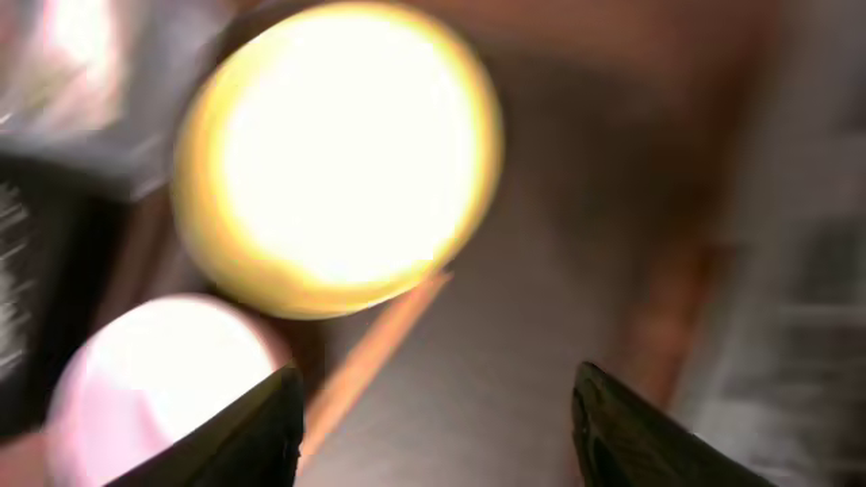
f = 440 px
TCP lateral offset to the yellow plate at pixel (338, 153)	6 centimetres left
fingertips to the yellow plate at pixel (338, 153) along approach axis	20 centimetres
